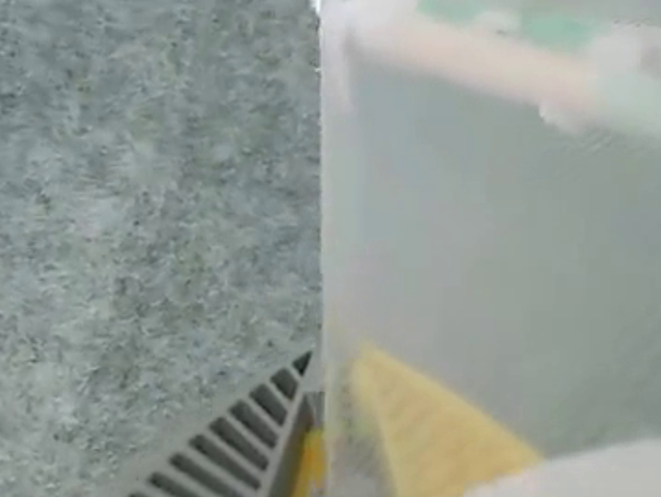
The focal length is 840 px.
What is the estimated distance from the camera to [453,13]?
186 millimetres

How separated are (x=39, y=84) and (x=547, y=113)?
5.52 inches

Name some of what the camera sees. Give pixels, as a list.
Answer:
- pouch (608, 281)

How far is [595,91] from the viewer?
0.618 ft

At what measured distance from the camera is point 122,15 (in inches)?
9.22

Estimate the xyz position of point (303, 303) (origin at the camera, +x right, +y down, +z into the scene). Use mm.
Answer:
(-8, 16, 249)

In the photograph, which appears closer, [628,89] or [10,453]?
[628,89]

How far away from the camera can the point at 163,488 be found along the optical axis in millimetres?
76

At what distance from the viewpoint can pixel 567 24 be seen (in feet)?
0.619

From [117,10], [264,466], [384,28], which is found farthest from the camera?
[117,10]

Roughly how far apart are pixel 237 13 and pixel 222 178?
0.046 meters

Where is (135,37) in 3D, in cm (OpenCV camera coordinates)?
(-5.4, -5.8, 23.6)

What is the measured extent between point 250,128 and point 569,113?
3.70 inches

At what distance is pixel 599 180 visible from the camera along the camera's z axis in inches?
7.41

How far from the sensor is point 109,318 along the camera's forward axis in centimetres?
25.1

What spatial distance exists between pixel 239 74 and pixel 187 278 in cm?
6.1

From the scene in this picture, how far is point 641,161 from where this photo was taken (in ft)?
0.620

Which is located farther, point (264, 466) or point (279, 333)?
point (279, 333)
